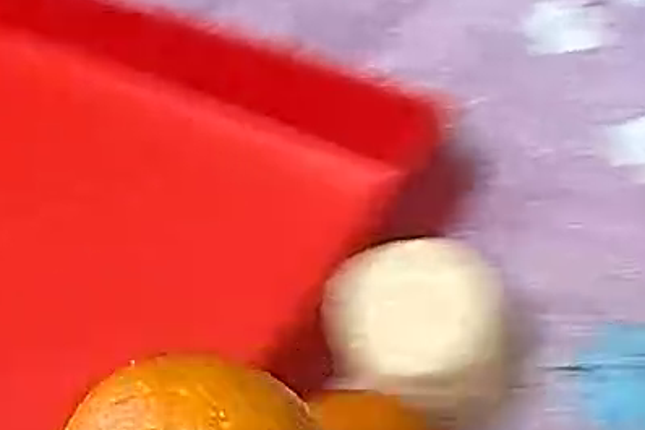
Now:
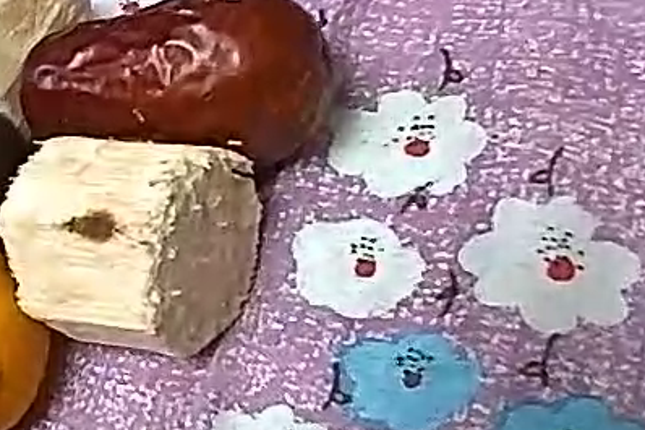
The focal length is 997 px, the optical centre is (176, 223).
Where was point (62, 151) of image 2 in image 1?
out of view
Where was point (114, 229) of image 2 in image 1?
out of view
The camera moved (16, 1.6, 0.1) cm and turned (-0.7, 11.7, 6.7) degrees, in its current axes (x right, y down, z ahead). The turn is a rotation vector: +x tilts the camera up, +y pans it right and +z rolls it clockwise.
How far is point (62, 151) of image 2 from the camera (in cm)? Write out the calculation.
In image 1: out of view, so can't triangulate
Depth by eye: about 14.2 cm
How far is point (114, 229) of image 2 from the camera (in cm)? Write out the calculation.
In image 1: out of view, so can't triangulate
Depth by eye: about 13.1 cm
